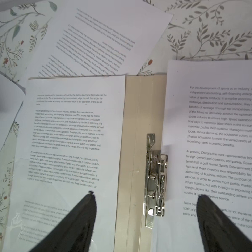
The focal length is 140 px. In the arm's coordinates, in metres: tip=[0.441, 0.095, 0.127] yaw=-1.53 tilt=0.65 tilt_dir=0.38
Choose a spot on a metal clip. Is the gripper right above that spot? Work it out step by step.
Metal clip: at (154, 174)
Where the gripper would land: (162, 175)
Offset right in the picture ≈ -0.013 m
Offset up in the picture ≈ -0.003 m
Picture right, in the arm's axes = (cos(yaw), sin(yaw)) = (cos(-1.53), sin(-1.53)) = (0.041, -0.999)
Picture up, in the arm's axes = (-sin(yaw), cos(yaw)) = (0.999, 0.041)
Move = offset right · picture right + offset up · picture up = -0.013 · (0.041, -0.999) + (-0.003) · (0.999, 0.041) = (-0.004, 0.013) m
Goal = tip + move = (0.441, 0.095) + (-0.004, 0.013) = (0.437, 0.108) m
Distance to move = √((-0.004)² + 0.013²) = 0.014 m
Lined up (within 0.02 m)? 0.014 < 0.02, so yes
